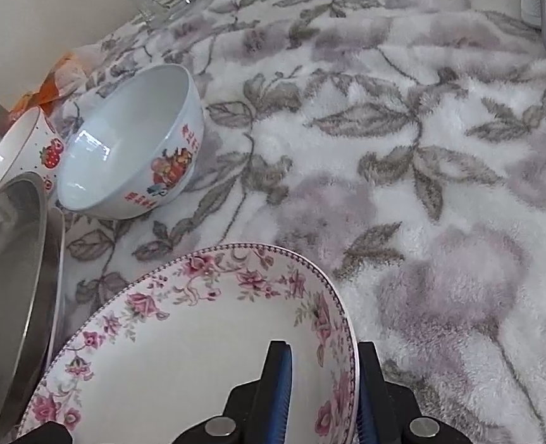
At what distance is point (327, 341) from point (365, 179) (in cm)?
9.2

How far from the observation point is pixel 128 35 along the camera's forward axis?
48.3 centimetres

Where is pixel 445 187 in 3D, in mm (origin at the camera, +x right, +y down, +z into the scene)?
(81, -17, 172)

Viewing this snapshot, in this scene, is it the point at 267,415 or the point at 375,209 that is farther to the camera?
the point at 375,209

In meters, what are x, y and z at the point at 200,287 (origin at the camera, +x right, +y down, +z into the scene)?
(-0.037, 0.033, 0.192)

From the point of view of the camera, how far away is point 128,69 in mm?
407

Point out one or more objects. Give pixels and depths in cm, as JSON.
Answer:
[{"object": "floral tabletop", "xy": [499, 215], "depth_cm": 15.4}]

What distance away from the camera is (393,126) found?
7.96 inches

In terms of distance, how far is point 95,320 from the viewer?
0.654 feet

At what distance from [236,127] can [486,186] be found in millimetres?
165

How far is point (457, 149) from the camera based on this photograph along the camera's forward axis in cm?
17.9

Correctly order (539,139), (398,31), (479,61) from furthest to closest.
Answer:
(398,31) > (479,61) > (539,139)

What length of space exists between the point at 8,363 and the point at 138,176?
180mm

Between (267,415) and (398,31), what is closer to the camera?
(267,415)

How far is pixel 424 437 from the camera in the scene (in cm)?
6.9

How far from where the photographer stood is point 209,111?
0.941ft

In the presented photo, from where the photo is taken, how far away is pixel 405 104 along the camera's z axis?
0.206m

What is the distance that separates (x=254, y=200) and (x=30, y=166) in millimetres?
246
